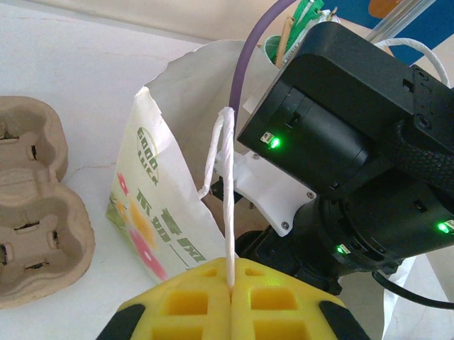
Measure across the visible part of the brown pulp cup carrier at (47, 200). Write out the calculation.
Real size ≈ 20.2 cm
Edges: (47, 105), (47, 295)
Size in pixels = 295 - 105 = 190 px
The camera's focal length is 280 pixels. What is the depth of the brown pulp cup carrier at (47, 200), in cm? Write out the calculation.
Depth = focal length * real size / size in pixels = 280 * 20.2 / 190 = 29.8 cm
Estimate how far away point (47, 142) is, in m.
0.30
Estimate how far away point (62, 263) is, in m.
0.28
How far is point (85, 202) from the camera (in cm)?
36.1
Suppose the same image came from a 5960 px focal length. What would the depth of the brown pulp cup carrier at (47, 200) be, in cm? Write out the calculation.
Depth = focal length * real size / size in pixels = 5960 * 20.2 / 190 = 633.6 cm
